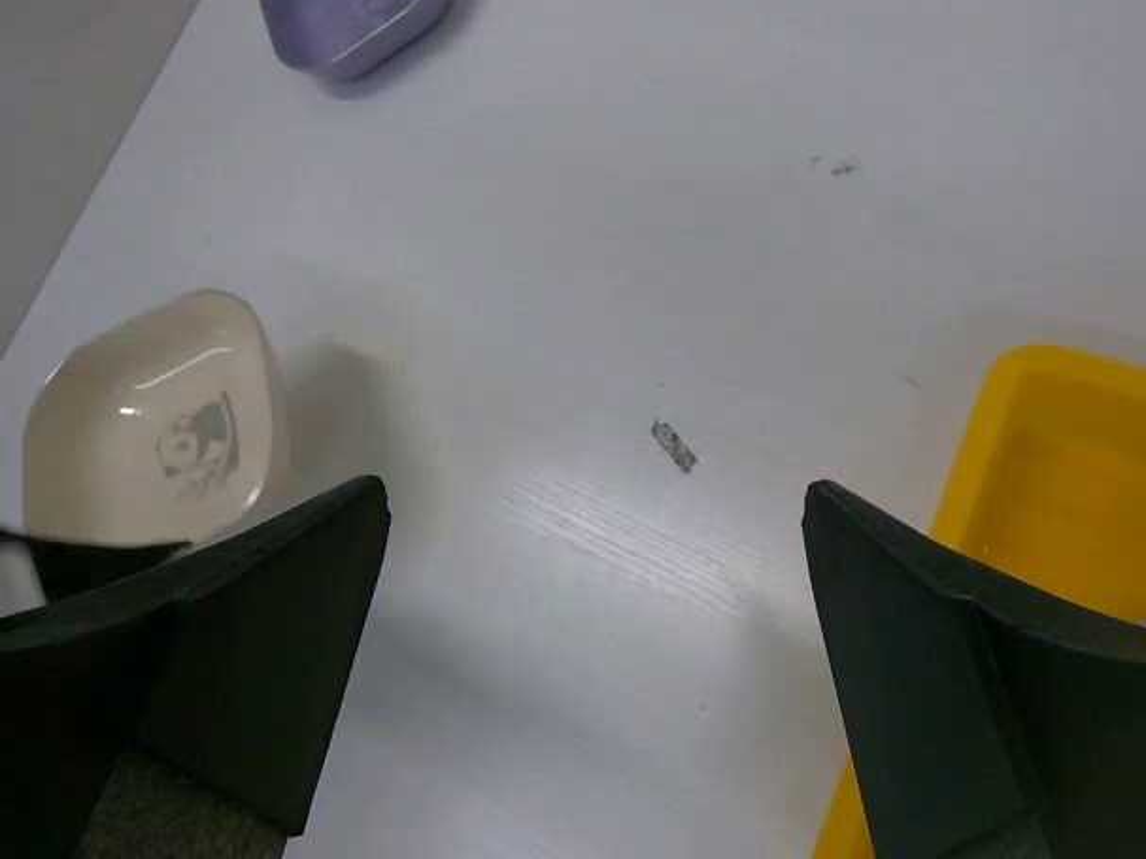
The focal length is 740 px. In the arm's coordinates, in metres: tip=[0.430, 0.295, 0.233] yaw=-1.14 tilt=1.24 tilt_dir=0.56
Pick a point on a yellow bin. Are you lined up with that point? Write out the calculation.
Yellow bin: at (1077, 491)
Going straight down, the gripper lands at: (772, 592)
Error right in the image ~ 0.129 m
Error up in the image ~ 0.036 m
Image right, in the arm's axes = (cos(yaw), sin(yaw)) = (cos(-1.14), sin(-1.14)) = (0.418, -0.909)
Image up, in the arm's axes = (-sin(yaw), cos(yaw)) = (0.909, 0.418)
Move = error right * image right + error up * image up = 0.129 * (0.418, -0.909) + 0.036 * (0.909, 0.418) = (0.087, -0.102) m
New position = tip + move = (0.430, 0.295) + (0.087, -0.102) = (0.517, 0.193) m
Length of the move = sqrt(0.087**2 + (-0.102)**2) = 0.134 m
Lined up (within 0.02 m)? 0.134 >= 0.02, so no
